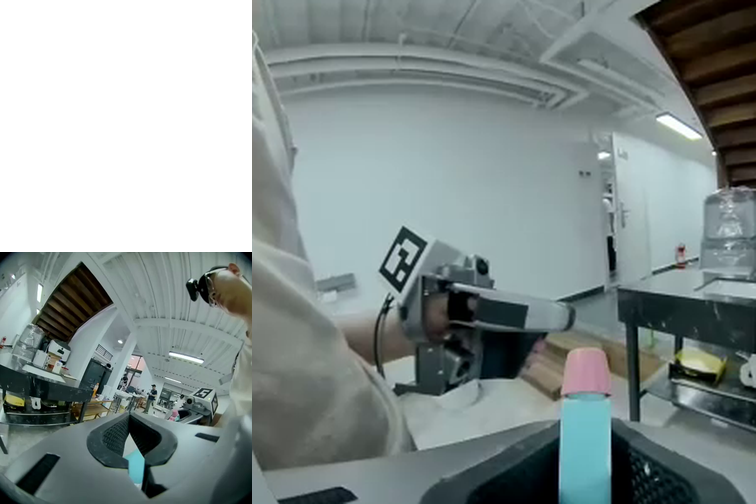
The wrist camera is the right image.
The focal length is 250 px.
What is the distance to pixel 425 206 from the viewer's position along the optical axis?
7.223 feet

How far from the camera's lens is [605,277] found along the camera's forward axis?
3.006 meters

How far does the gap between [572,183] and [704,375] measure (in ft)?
7.925

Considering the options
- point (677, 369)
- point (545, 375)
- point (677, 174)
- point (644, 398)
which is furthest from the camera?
point (677, 174)

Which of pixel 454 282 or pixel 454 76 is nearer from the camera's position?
pixel 454 282

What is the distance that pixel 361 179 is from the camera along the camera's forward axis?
202.5 cm

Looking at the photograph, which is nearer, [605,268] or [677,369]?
[677,369]

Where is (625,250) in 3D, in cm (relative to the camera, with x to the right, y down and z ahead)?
(151.0, -5.8, 299.5)

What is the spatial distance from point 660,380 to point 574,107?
302.1 centimetres

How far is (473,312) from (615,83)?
2.949 m

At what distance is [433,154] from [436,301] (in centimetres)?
225.2

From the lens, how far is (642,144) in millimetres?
3298

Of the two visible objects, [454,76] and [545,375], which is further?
[454,76]

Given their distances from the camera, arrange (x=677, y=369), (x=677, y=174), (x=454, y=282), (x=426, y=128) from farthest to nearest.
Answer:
(x=677, y=174) > (x=426, y=128) > (x=677, y=369) > (x=454, y=282)

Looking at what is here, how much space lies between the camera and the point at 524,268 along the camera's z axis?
8.342 ft

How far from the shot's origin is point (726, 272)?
1352 millimetres

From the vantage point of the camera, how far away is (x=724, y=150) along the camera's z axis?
1993mm

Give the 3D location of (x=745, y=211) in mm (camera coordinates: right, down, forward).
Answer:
(1776, -405, 1403)

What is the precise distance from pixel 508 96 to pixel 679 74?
1.566 meters

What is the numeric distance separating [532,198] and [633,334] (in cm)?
194.4

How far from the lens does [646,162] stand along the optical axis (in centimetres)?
334.9

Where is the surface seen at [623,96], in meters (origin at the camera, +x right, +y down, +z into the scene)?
(1.250, -1.873, 2.611)

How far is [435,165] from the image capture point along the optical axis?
7.377 ft
